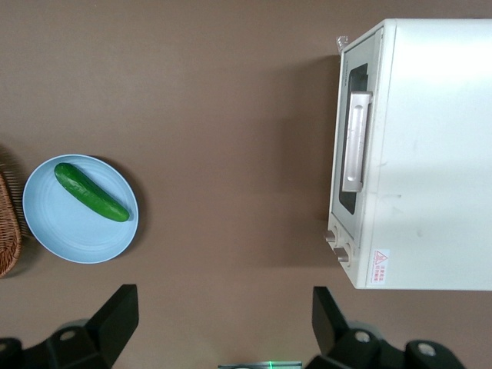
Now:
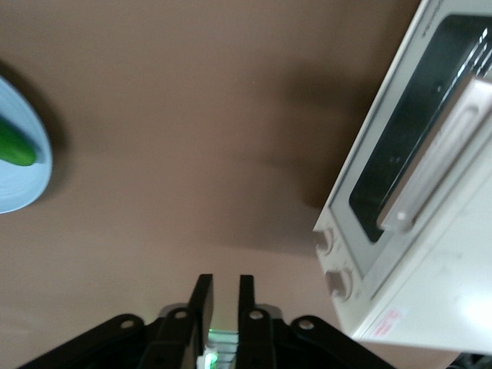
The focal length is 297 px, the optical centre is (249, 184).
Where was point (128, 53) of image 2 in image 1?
[179, 139]
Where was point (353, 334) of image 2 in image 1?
[358, 282]
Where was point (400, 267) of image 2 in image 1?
[364, 213]
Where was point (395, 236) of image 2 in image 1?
[357, 196]
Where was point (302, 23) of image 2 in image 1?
[276, 98]
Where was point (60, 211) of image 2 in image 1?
[142, 257]
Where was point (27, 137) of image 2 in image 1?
[123, 203]
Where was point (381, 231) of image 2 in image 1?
[354, 201]
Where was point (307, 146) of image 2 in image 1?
[304, 173]
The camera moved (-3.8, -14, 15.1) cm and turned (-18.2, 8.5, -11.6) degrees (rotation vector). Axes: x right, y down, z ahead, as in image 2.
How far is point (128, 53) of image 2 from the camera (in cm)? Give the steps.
Match in image 1: (179, 139)
Lens distortion: small
Without the rotation = (179, 139) rotated by (18.2, -8.5, 11.6) degrees = (142, 8)
Disparity in y = 8 - 53 = -45 px
Pixels from centre = 8 - 184 = -176 px
Depth = (focal length × move down - pixels from centre × move ahead) / disparity = (297 × (-14) - (-176) × 15.1) / (-45) = (-4158 - (-2657.6)) / (-45) = -1500.4 / (-45) = 33.3 cm
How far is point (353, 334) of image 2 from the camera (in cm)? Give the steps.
Match in image 1: (358, 282)
Lens distortion: small
Without the rotation = (358, 282) rotated by (18.2, -8.5, 11.6) degrees = (295, 197)
Disparity in y = 197 - 334 = -137 px
Pixels from centre = 197 - 184 = 13 px
Depth = (focal length × move down - pixels from centre × move ahead) / disparity = (297 × (-14) - 13 × 15.1) / (-137) = (-4158 - 196.3) / (-137) = -4354.3 / (-137) = 31.8 cm
